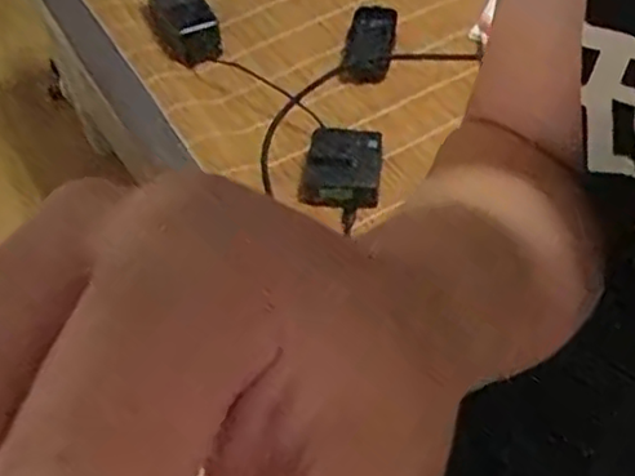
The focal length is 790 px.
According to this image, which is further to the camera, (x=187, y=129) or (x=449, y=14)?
(x=449, y=14)

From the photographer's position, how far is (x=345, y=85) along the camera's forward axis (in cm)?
86.9

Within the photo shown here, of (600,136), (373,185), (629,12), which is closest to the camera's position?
(629,12)

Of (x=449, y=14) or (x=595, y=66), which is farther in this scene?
(x=449, y=14)

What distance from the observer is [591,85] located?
0.283 metres

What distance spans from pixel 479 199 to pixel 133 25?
0.744m

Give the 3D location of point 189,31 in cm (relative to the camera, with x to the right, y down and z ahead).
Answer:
(-14.6, -23.4, 89.8)

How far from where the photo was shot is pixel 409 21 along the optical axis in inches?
36.23

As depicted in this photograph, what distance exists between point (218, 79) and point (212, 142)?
0.337ft

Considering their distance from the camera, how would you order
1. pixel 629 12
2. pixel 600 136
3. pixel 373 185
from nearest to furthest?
1. pixel 629 12
2. pixel 600 136
3. pixel 373 185

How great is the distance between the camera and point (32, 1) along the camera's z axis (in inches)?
71.55

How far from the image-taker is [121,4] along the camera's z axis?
972mm

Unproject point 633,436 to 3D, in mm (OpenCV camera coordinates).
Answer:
(132, 83, 327)

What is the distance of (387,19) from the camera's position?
0.903m

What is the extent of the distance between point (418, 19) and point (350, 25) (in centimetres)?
8.4

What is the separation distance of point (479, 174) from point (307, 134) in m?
0.537

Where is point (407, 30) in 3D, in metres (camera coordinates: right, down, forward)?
(0.104, -0.240, 0.909)

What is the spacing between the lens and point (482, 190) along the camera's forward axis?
0.933ft

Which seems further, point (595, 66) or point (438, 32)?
point (438, 32)

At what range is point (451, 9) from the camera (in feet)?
3.095

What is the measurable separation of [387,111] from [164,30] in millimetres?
288

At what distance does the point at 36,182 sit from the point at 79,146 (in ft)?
0.318

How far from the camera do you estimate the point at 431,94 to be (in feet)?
2.763
